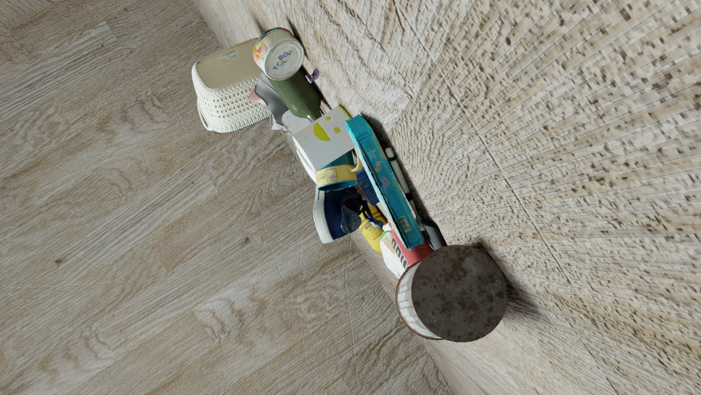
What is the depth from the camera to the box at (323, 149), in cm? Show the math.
Opposite edges: (285, 112), (316, 183)
Physical size parallel to the image plane ≈ 17.1 cm
Size in the image = sqrt((316 - 285)^2 + (183 - 112)^2) = 77 px
Focal length ≈ 500 px
Depth = focal length * physical size / size in the image = 500 * 17.1 / 77 = 111.0 cm
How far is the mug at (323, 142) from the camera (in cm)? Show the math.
Opposite edges: (298, 149), (350, 117)
Physical size parallel to the image plane ≈ 11.4 cm
Size in the image = sqrt((350 - 298)^2 + (149 - 117)^2) = 61 px
Depth = focal length * physical size / size in the image = 500 * 11.4 / 61 = 93.4 cm
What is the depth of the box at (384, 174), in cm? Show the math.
Opposite edges: (353, 117), (415, 246)
Physical size parallel to the image plane ≈ 23.5 cm
Size in the image = sqrt((415 - 353)^2 + (246 - 117)^2) = 143 px
Depth = focal length * physical size / size in the image = 500 * 23.5 / 143 = 82.2 cm
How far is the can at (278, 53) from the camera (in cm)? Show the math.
Opposite edges: (260, 36), (296, 72)
Physical size parallel to the image plane ≈ 9.2 cm
Size in the image = sqrt((296 - 260)^2 + (72 - 36)^2) = 51 px
Depth = focal length * physical size / size in the image = 500 * 9.2 / 51 = 90.2 cm
